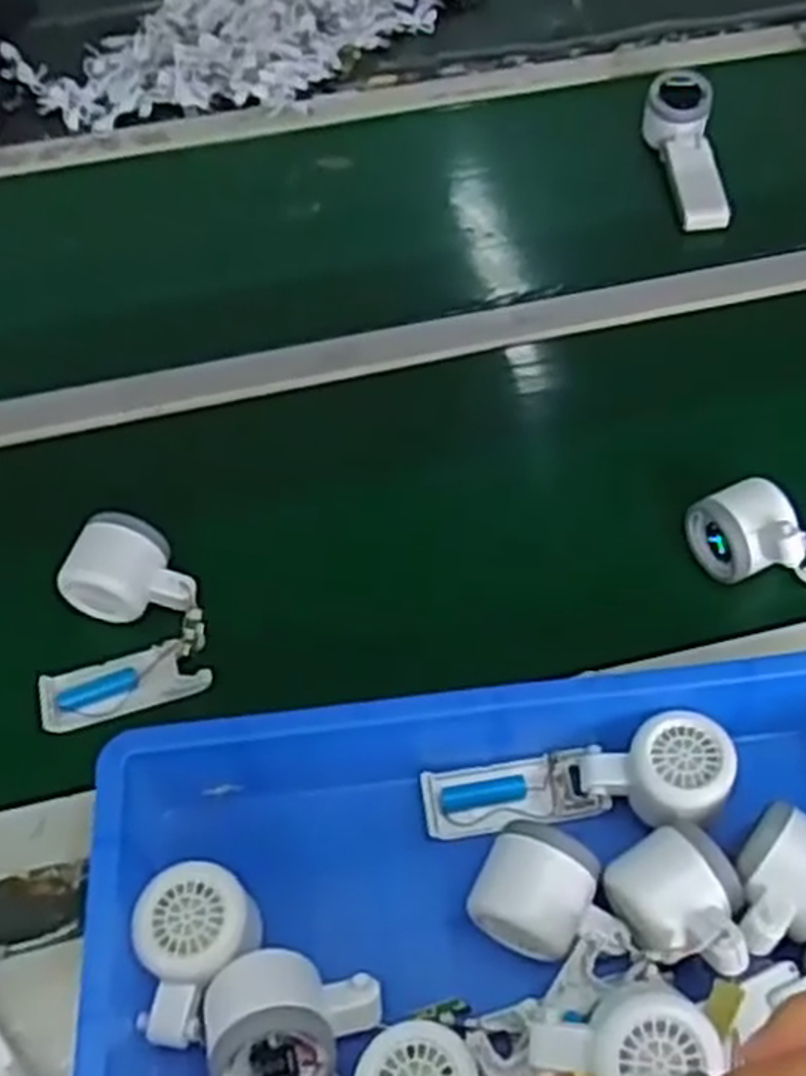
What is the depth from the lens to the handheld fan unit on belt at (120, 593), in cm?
69.2
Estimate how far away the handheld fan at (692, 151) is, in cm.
96.1
